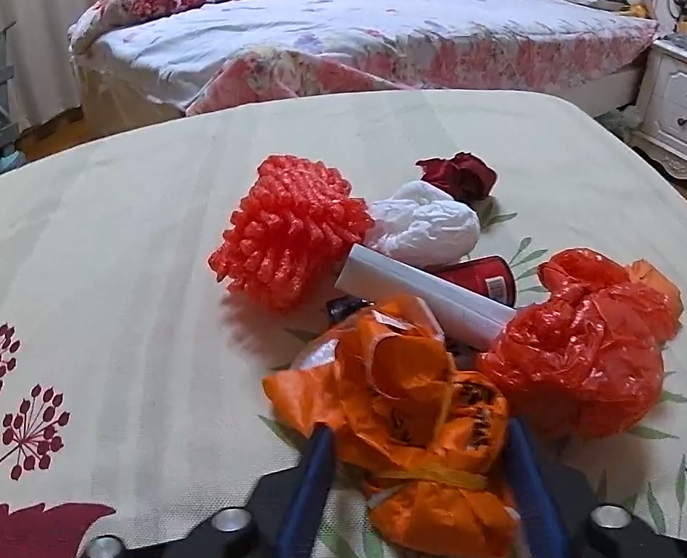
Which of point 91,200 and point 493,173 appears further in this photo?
point 91,200

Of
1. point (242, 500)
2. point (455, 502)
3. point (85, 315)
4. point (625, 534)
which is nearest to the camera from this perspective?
point (625, 534)

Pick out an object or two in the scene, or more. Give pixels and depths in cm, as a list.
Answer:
- dark red cloth flower (458, 174): 21.4 cm
- white wad (428, 221): 15.9 cm
- crumpled orange plastic bag (414, 409): 10.6 cm
- red plastic bag (582, 342): 11.0 cm
- floral tablecloth (49, 298): 20.3 cm
- white tube (428, 291): 14.0 cm

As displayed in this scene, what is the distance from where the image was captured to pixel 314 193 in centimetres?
15.9

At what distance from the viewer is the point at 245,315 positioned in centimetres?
18.4

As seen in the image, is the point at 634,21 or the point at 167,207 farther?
the point at 634,21

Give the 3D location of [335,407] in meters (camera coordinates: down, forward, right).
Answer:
(0.034, 0.118, -0.003)

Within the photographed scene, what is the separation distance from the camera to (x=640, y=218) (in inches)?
8.78

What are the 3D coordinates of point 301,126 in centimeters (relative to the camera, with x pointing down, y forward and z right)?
(-11.3, 32.0, -3.4)

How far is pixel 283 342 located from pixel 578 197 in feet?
0.625

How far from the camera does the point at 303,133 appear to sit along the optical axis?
0.312 metres

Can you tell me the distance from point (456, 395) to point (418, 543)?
1.56 inches

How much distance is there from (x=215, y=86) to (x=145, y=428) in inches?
16.65

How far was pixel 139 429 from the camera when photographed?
0.146 m

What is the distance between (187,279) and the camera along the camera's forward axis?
0.668 ft

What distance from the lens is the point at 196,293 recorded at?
19.6cm

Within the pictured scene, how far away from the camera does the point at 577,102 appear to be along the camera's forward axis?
3.691ft

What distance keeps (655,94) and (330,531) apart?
1.871 m
